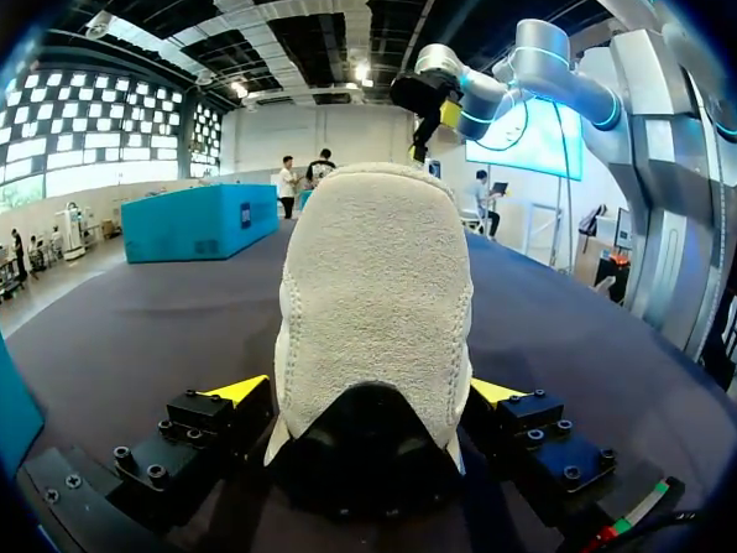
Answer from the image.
[request] distance camera the shoe at pixel (375, 290)
Report lengths in inches. Use a full sentence.
[reply] Seen from the camera, the shoe at pixel (375, 290) lies at a depth of 2.4 inches.
[request] Estimate depth: the spot at (209, 325). Report lengths in inches. Use a full sentence.
[reply] Along the camera's viewing axis, the spot at (209, 325) is 8.3 inches out.
[request] how about the teal box at pixel (202, 222), is it farther than 30 inches from the camera
Answer yes or no.
[reply] no
[request] When you look at this photo, can you tell me which of the two, the spot at (238, 229) or the spot at (466, 448), is positioned farther away from the camera that took it? Use a full sentence.
[reply] Between the spot at (238, 229) and the spot at (466, 448), the more distant from the lens is the spot at (238, 229).
[request] Identify the one closer to the camera: the spot at (459, 172) or the spot at (267, 285). Use a full sentence.
[reply] Between the spot at (459, 172) and the spot at (267, 285), the lens is nearest to the spot at (267, 285).
[request] What distance separates the spot at (220, 155) from the camera (inches)? Use a full sentence.
[reply] The depth of the spot at (220, 155) is 225.9 inches.
[request] Say the depth of the spot at (225, 328). Report lengths in inches. Use a full sentence.
[reply] The scene depth at the spot at (225, 328) is 8.2 inches.
[request] How far from the shoe at pixel (375, 290) is the teal box at pixel (202, 222) (inches)? Use a full sentence.
[reply] The teal box at pixel (202, 222) and the shoe at pixel (375, 290) are 18.7 inches apart.
